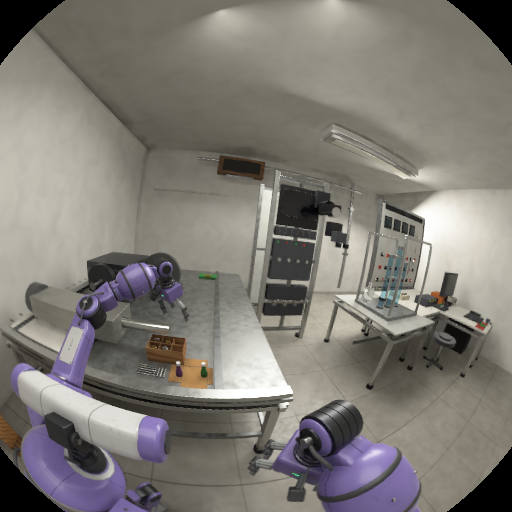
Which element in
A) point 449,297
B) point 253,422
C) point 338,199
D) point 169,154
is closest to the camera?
point 253,422

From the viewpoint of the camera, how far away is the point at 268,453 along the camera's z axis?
0.822 ft

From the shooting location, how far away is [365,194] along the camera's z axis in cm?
491.7

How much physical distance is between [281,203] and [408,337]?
2.219m

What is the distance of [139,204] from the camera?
12.621 feet

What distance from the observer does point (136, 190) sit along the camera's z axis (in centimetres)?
362.5

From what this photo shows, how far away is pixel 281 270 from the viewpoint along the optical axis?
8.142ft

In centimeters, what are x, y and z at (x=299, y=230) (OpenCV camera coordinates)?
(56.3, -33.0, 243.7)

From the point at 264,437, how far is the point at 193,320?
106.6 centimetres

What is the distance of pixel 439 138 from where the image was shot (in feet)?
4.553

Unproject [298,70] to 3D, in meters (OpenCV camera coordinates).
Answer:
(0.419, -1.830, 1.237)

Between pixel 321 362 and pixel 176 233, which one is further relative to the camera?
pixel 176 233

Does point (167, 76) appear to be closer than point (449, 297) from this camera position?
Yes

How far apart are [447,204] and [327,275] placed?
149.17 inches

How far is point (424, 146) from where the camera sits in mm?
1755

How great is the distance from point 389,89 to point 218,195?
12.552 ft

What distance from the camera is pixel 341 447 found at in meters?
0.132

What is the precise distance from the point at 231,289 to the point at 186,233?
2.405 metres

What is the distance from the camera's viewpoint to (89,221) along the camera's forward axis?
2083 mm

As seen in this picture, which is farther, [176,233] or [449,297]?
[176,233]

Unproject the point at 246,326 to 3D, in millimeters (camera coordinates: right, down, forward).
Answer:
(-78, 582, 1517)

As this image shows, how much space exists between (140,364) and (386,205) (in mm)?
3997

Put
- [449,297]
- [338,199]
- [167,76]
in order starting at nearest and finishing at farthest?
[167,76]
[449,297]
[338,199]
